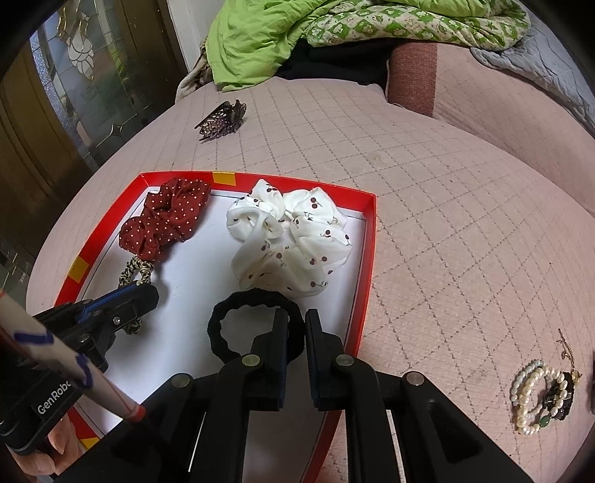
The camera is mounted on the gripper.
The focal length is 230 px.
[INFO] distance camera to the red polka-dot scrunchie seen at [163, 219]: 0.162 m
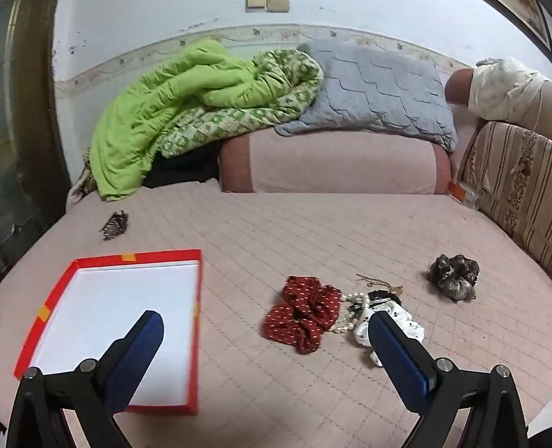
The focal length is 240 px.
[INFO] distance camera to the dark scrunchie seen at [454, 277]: 0.296 m
